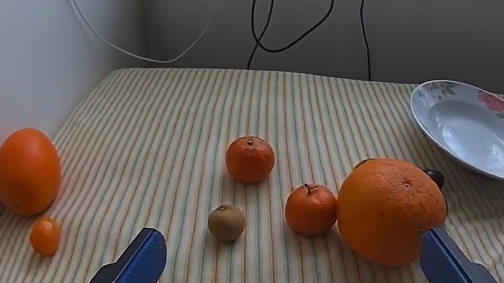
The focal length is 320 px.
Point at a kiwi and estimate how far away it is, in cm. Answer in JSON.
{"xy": [226, 222], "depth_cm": 20.0}
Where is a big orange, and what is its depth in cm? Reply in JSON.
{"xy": [389, 210], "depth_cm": 17.5}
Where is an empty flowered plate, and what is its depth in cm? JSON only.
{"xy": [430, 106], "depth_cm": 33.5}
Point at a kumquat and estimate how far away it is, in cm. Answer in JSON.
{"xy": [45, 236], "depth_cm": 16.7}
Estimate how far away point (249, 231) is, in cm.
21.7
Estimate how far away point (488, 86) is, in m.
0.582
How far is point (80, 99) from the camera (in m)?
0.326
